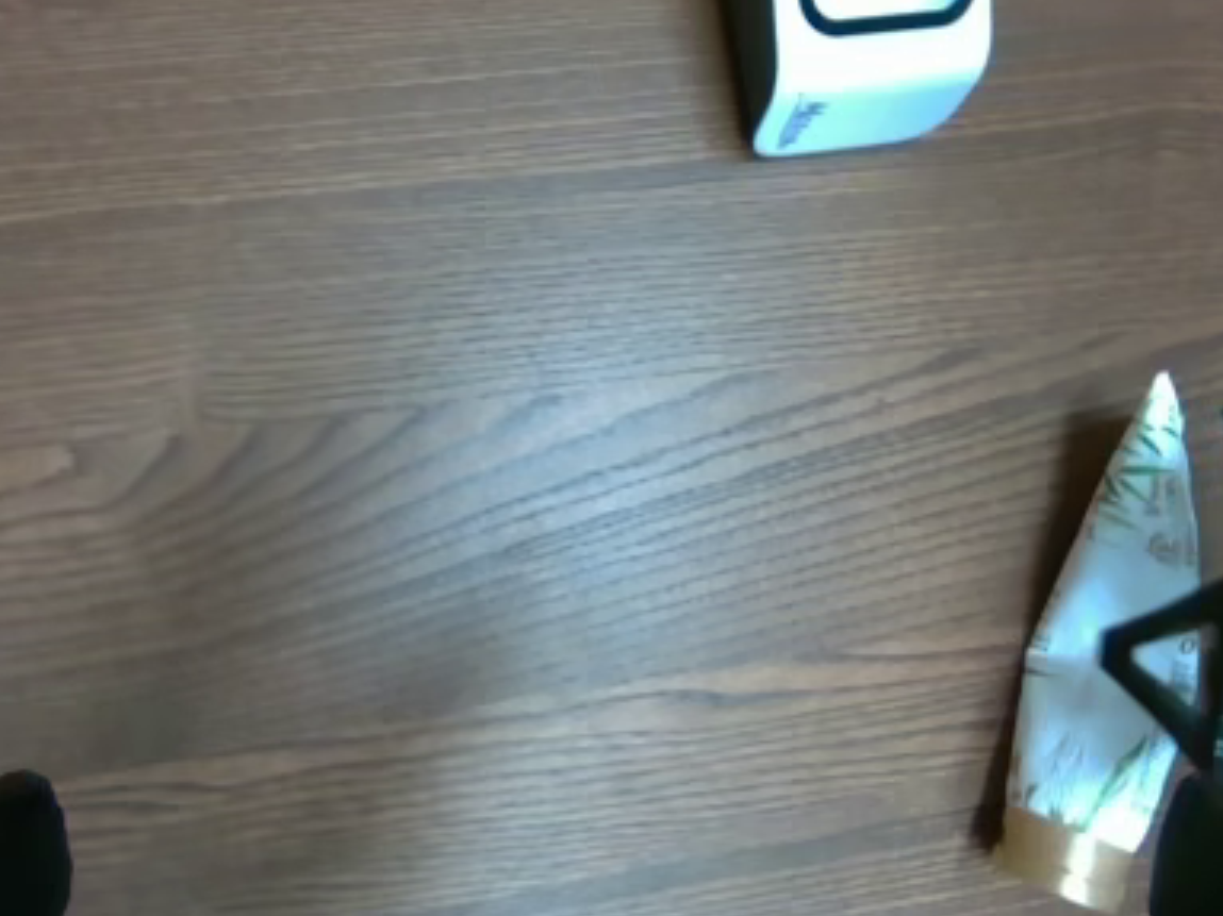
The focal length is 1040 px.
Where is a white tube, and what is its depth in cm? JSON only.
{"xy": [1093, 751], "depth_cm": 40.9}
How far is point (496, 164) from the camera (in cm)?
42.4
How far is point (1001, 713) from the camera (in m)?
0.44
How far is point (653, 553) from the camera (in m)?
0.42
